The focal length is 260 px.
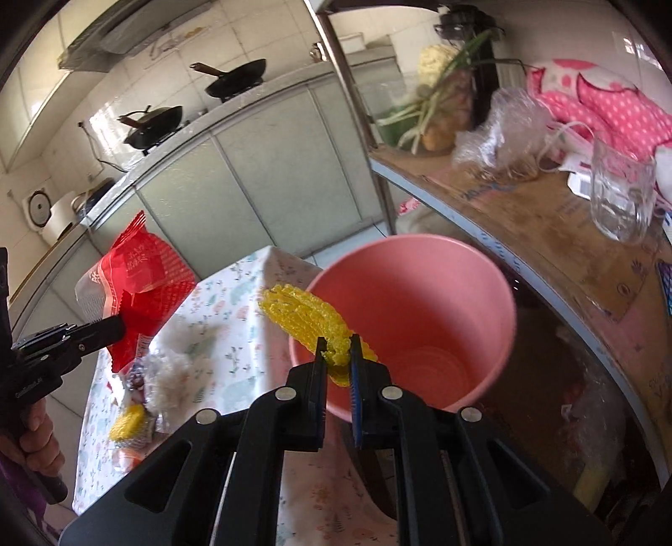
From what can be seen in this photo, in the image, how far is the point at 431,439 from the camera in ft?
0.185

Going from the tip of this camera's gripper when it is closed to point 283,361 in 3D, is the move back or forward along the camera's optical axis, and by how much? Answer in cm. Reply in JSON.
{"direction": "forward", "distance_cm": 12.9}

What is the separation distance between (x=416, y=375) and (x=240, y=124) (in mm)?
956

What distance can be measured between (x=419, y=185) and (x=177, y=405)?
1.488 ft

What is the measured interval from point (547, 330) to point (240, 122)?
111.0 centimetres

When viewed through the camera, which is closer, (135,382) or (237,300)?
(135,382)

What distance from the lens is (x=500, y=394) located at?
0.361m

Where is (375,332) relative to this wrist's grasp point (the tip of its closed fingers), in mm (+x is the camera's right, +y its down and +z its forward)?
(58, 49, 262)

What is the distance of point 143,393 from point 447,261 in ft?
1.414

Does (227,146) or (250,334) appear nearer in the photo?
(250,334)

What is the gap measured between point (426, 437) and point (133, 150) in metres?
1.837

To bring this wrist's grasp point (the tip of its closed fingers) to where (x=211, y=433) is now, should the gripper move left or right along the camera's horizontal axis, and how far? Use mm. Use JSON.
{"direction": "left", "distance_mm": 36}

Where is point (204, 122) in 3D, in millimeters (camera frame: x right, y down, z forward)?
(-479, -564, 721)

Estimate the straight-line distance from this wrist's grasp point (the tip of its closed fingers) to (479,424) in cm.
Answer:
8.1

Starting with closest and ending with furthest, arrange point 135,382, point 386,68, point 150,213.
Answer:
1. point 135,382
2. point 386,68
3. point 150,213

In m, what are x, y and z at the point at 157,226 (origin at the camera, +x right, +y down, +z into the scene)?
(-0.768, -0.218, 0.895)

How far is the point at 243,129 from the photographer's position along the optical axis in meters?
0.796

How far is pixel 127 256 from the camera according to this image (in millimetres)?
144

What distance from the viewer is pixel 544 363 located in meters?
0.357

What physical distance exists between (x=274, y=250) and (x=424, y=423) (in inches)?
14.79

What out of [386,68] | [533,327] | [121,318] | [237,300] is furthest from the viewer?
[386,68]

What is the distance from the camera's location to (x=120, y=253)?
0.143 m

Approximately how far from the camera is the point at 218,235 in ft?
3.341

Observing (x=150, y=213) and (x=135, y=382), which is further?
(x=150, y=213)

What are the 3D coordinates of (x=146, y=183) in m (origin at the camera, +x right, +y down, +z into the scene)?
(-0.764, -0.378, 0.776)

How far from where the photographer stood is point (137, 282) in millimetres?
143

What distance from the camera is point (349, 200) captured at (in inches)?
43.25
